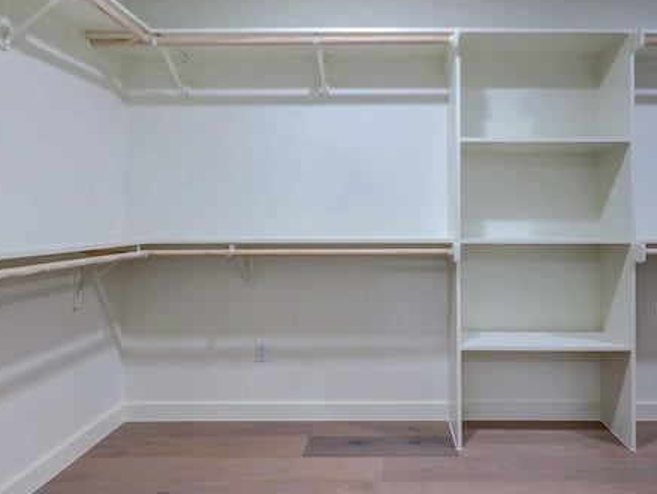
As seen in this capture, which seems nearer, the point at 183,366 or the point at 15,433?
the point at 15,433

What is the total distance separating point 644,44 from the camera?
6.27ft

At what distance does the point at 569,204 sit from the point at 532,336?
2.36 ft

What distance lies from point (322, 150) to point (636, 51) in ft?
5.28

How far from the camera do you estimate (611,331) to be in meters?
2.20

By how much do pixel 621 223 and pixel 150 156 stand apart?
2.42m

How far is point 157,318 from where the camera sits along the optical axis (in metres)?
2.60

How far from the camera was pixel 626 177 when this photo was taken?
2015 mm

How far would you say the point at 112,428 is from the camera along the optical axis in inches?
99.1

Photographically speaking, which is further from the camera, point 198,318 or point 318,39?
point 198,318

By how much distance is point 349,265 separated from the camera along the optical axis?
2.46m

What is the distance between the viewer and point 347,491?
1.87 m

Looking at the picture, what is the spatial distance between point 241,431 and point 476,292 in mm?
1408

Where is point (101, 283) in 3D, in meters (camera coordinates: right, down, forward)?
(-1.11, 0.17, 2.40)

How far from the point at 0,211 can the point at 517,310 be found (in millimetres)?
2324

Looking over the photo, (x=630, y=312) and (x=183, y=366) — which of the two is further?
(x=183, y=366)

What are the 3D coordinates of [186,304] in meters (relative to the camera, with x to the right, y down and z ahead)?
(-0.75, 0.30, 2.58)

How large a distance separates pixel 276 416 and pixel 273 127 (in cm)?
154

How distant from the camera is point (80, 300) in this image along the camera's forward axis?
2218 millimetres

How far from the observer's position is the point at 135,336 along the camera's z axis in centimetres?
261

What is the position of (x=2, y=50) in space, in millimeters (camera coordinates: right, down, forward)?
(-1186, -725, 1764)
